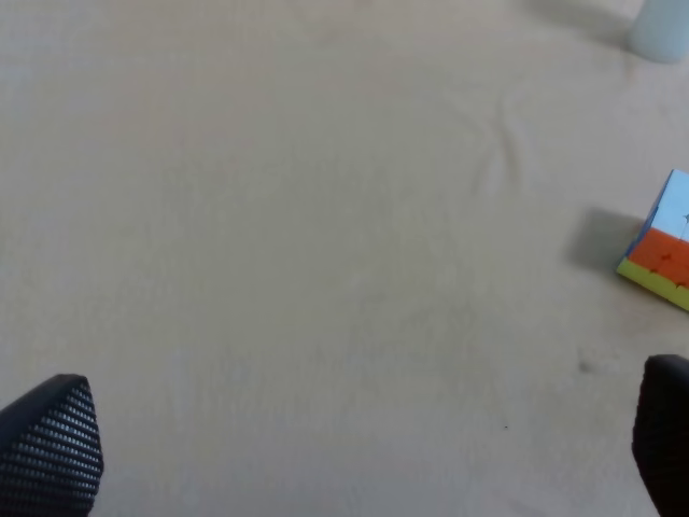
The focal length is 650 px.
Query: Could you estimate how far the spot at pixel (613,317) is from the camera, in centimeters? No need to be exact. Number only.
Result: 42
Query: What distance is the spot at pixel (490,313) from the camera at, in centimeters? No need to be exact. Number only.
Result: 42
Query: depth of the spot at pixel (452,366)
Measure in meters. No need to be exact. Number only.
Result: 0.39
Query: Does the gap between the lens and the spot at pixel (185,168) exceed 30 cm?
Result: Yes.
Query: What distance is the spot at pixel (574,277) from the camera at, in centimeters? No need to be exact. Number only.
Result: 43
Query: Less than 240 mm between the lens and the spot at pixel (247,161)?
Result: No.
